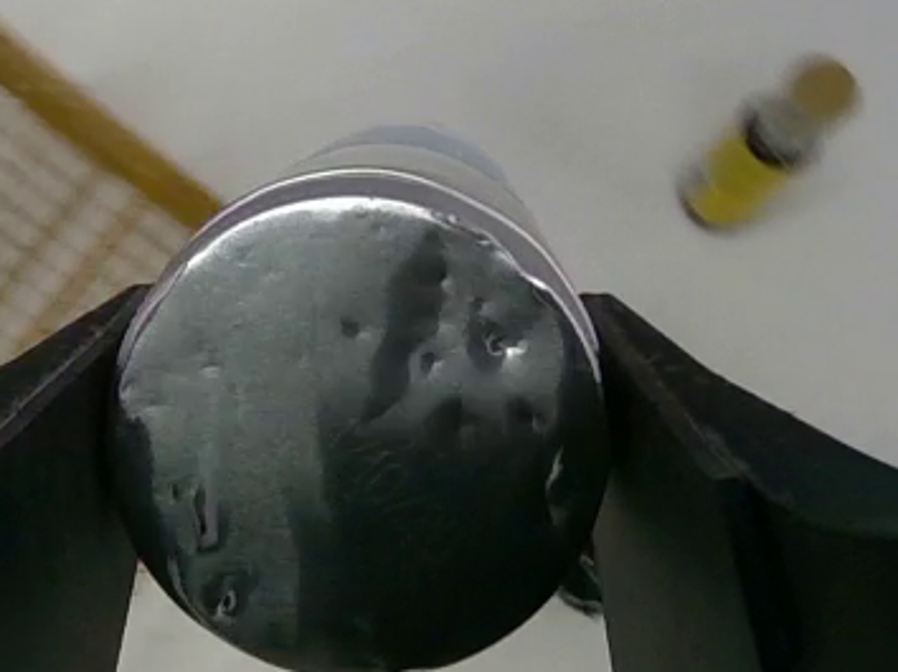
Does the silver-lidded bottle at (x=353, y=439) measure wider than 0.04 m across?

Yes

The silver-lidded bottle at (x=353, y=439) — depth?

The camera is 0.106 m from the silver-lidded bottle at (x=353, y=439).

